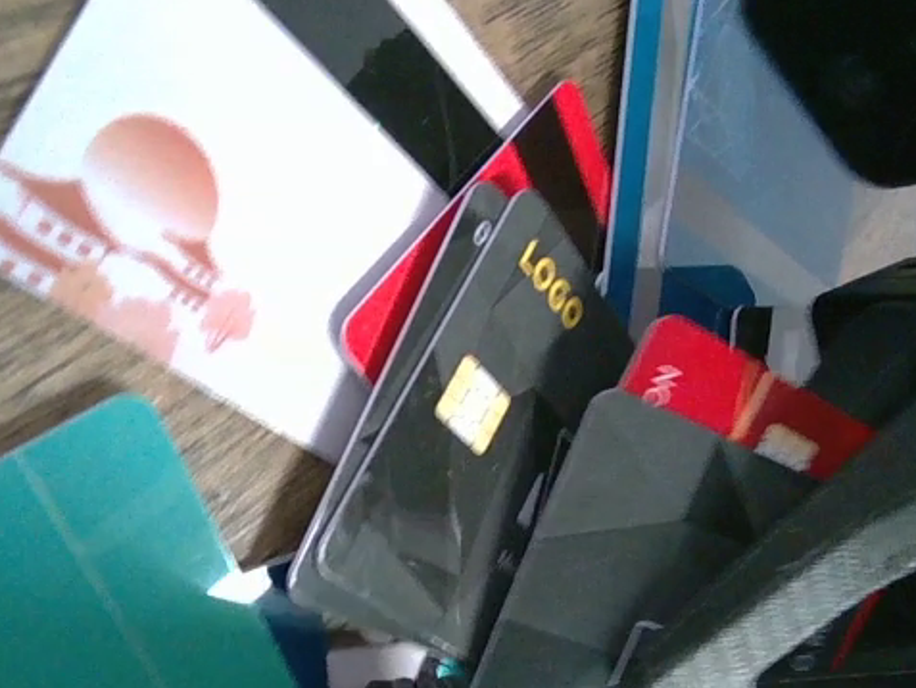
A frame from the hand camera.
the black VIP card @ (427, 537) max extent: 5.5 cm
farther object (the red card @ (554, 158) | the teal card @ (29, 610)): the red card
